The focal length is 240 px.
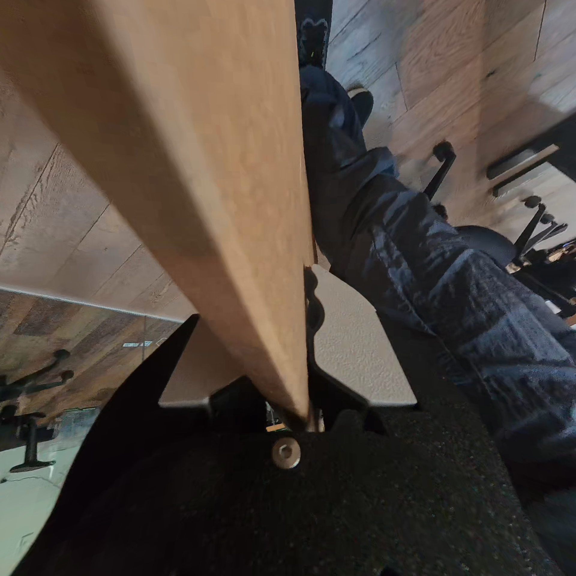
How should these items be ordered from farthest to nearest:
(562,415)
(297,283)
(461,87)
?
(461,87), (562,415), (297,283)

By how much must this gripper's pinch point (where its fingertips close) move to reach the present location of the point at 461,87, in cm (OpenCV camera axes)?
(57.1, -64.7, 64.8)

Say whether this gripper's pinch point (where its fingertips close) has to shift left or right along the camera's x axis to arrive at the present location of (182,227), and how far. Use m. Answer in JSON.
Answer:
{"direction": "left", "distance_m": 0.017}

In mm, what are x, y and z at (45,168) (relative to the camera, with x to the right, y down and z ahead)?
(-685, -338, 683)

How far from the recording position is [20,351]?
4.644 ft

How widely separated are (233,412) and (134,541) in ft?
0.10

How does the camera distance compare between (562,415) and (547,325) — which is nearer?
(562,415)

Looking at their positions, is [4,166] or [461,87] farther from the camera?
[461,87]

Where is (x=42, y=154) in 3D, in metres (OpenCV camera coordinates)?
(-0.666, -0.361, 0.655)

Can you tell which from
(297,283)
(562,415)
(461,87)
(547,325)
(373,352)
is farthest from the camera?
(461,87)

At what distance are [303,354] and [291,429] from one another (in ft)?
0.08

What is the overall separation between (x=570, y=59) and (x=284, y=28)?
1.32 metres

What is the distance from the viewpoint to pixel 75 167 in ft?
2.35

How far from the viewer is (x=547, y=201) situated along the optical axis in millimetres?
1516

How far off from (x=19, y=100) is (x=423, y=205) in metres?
0.90

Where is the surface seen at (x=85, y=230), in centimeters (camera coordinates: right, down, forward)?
(-73.3, -20.9, 87.7)

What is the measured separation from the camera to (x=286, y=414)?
0.244 ft

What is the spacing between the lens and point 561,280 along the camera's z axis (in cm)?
133.3

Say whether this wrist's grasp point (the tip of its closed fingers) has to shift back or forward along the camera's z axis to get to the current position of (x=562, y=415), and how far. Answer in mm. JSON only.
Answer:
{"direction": "forward", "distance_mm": 86}

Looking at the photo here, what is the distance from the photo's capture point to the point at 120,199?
0.04m

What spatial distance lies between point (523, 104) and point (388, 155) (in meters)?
0.98

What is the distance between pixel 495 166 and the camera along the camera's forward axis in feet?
3.63

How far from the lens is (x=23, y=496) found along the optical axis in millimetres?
2503

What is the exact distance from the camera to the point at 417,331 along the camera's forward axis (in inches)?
11.75

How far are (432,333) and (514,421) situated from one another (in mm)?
106

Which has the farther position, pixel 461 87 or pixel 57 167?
pixel 461 87

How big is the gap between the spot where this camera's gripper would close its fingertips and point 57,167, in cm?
91.8
